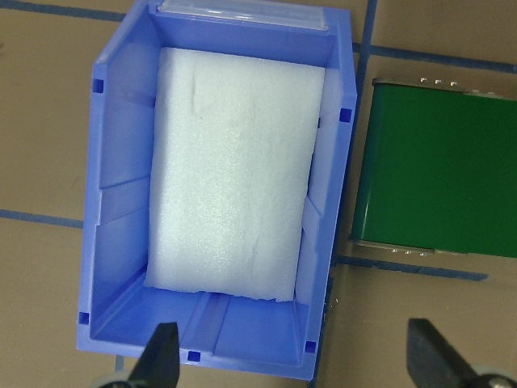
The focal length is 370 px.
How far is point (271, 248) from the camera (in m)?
0.415
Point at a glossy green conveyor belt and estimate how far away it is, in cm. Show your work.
Position in the image: (439, 183)
Edge pixels: (433, 248), (450, 92)
Size in pixels = √((450 − 433)² + (248 − 92)²) = 157 px
Real size ≈ 15.2 cm
Distance = focal length × real size ÷ size in pixels = 370 × 15.2 ÷ 157 = 35.8 cm
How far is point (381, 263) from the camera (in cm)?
44.4
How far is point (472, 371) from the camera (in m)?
0.111
